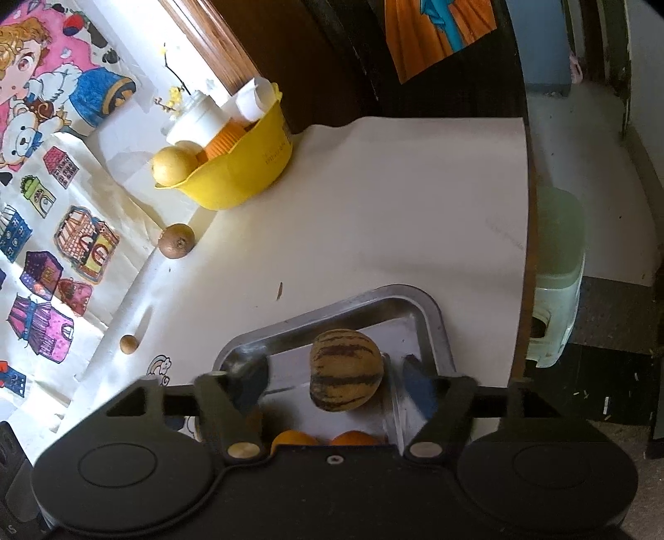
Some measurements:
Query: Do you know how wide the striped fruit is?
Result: 45 millimeters.
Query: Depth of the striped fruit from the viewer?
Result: 174 millimeters.
